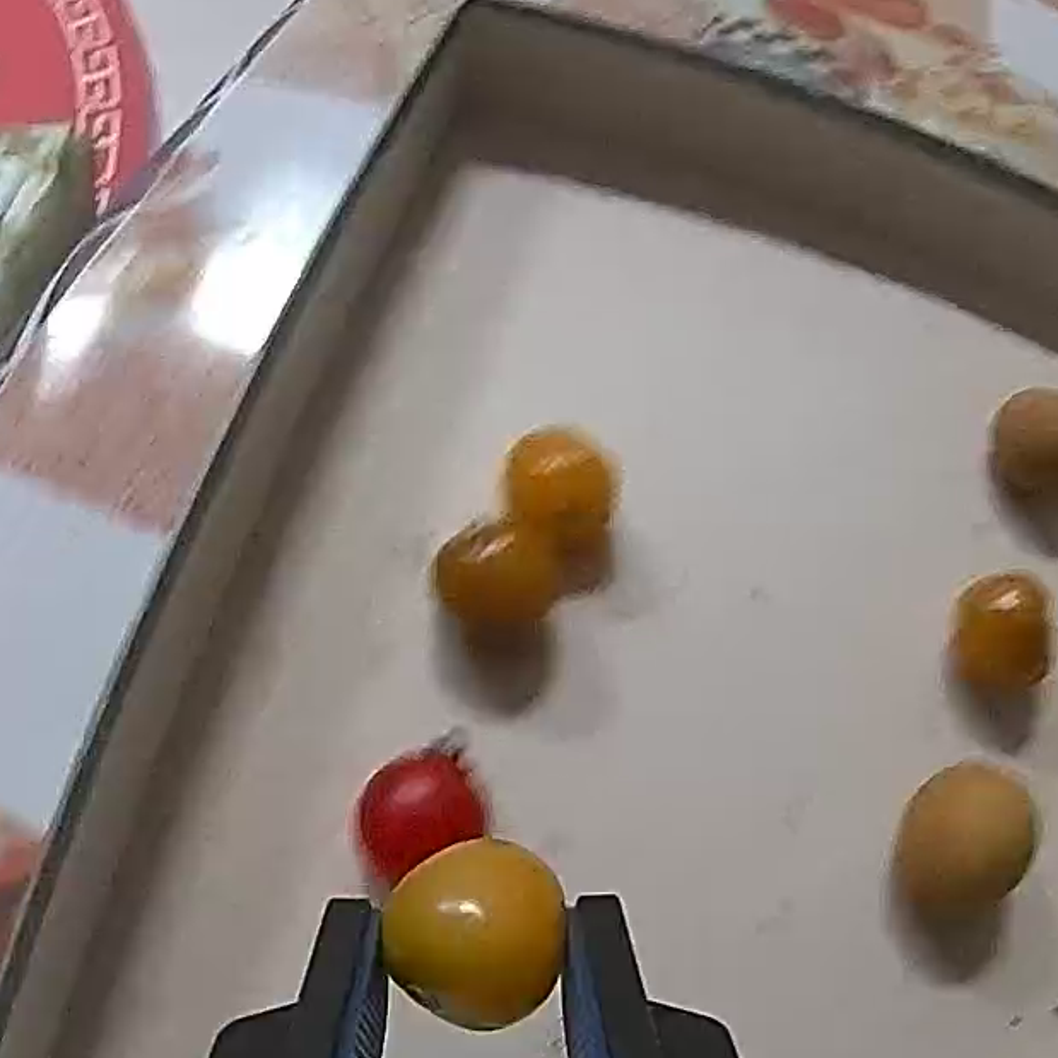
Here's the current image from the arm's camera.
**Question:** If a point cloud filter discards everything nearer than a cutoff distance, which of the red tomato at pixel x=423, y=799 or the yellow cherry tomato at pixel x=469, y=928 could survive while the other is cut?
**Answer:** The red tomato

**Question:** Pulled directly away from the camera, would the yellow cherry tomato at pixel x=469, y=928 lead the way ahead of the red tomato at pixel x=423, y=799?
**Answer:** No

